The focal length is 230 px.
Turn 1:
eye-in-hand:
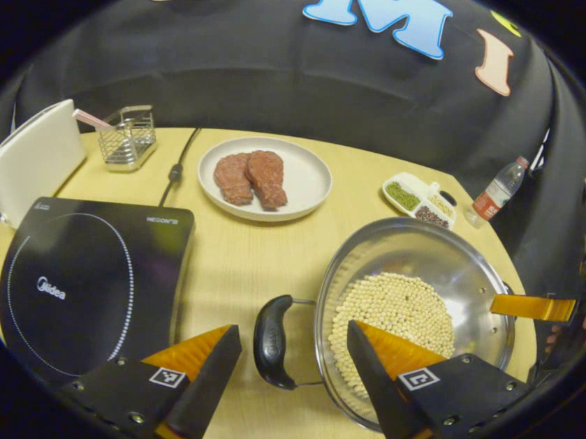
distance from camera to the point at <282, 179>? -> Roughly 359 mm.
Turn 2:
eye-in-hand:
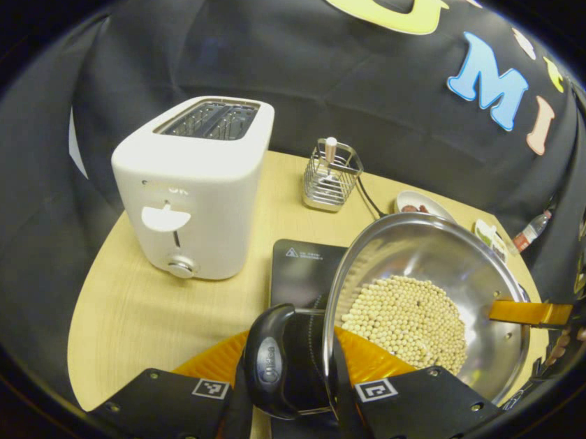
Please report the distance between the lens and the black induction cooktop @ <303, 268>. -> Roughly 241 mm.
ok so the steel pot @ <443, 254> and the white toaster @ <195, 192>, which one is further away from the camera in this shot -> The steel pot.
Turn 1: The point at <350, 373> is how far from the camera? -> Roughly 159 mm.
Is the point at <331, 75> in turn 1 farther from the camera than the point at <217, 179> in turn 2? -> Yep.
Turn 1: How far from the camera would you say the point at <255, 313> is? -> Roughly 212 mm.
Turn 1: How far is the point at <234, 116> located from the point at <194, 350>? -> Roughly 539 mm.
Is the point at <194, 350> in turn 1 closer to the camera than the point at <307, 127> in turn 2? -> Yep.
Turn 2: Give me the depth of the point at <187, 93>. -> Roughly 388 mm.
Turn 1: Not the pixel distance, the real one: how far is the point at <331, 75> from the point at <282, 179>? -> Roughly 331 mm.
